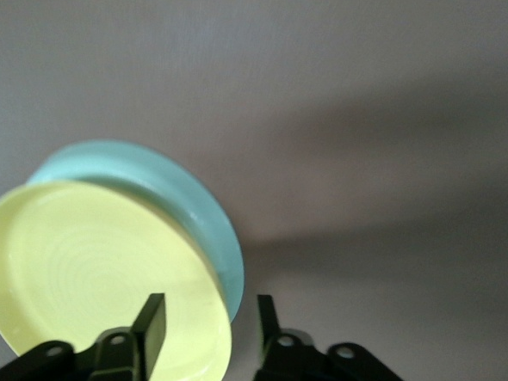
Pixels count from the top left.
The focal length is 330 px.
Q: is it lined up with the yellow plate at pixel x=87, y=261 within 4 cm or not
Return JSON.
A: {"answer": false}
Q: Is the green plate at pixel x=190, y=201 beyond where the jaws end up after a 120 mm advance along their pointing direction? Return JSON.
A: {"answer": false}
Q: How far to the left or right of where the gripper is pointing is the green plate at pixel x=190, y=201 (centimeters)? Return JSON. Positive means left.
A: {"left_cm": 1.6}
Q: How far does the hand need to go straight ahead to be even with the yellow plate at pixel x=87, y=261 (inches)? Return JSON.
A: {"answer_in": 2.7}
